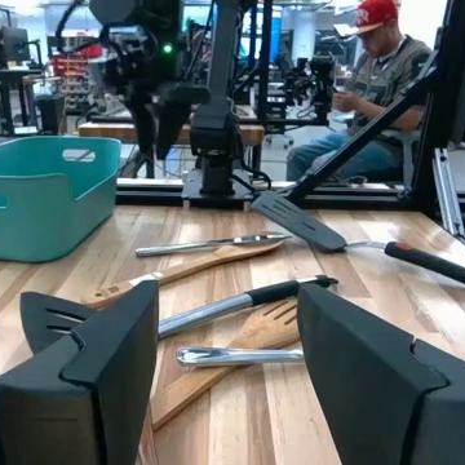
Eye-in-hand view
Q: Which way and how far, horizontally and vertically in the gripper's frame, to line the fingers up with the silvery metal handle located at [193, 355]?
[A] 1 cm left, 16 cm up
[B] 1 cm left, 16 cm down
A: B
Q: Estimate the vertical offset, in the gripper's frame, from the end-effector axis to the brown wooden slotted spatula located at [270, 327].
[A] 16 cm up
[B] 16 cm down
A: B
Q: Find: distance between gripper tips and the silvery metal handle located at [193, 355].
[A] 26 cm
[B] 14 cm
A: A
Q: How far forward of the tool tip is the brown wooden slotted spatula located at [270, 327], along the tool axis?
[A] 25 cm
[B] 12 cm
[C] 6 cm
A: A
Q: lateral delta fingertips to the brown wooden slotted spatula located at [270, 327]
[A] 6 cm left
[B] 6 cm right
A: B
